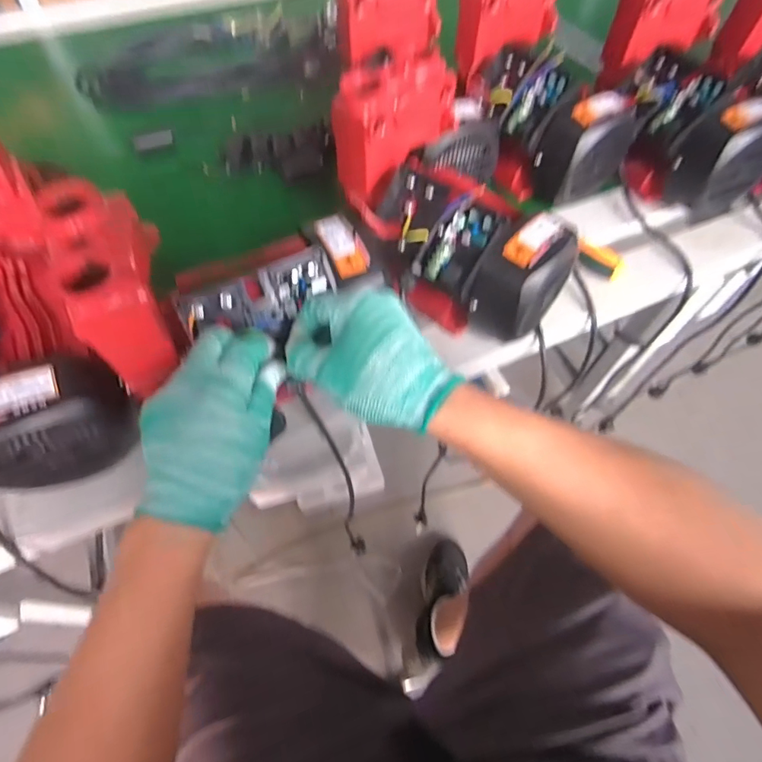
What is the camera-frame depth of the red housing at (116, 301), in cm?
32.1
